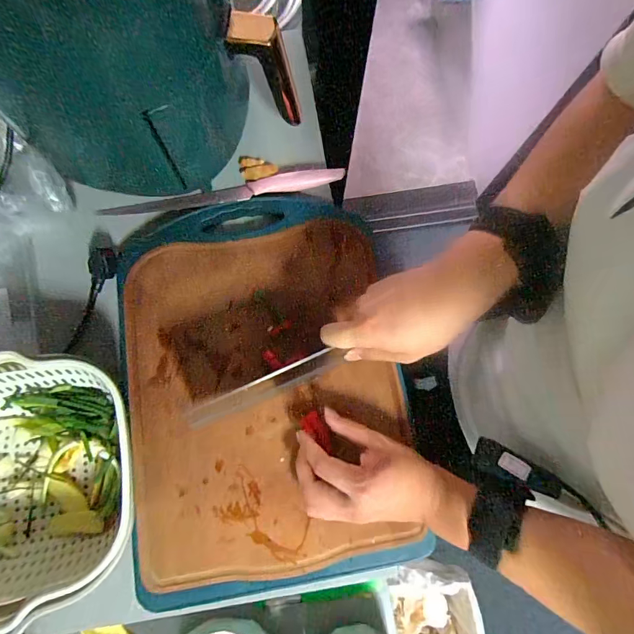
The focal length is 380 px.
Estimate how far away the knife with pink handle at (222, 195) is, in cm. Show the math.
Opposite edges: (96, 213), (345, 173)
Physical span ~ 31.6 cm
Apparent span = sqrt((345 - 96)**2 + (213 - 173)**2) = 252 px
Depth = focal length * physical span / apparent span = 380 * 31.6 / 252 = 47.7 cm
